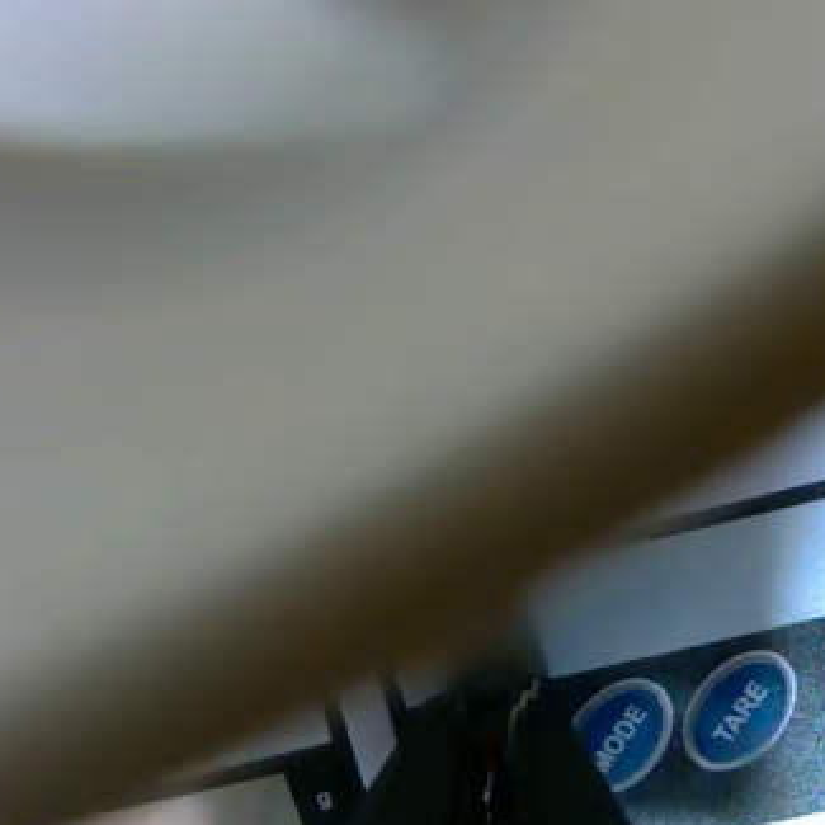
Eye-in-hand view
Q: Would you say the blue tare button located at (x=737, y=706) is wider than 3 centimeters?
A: No.
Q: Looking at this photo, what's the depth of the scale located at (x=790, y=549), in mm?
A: 90 millimeters.
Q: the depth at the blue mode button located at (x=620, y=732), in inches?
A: 3.7 inches.
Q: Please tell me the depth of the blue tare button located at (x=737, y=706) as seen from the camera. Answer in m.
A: 0.093 meters.
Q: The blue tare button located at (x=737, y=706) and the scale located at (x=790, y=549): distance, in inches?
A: 0.7 inches.
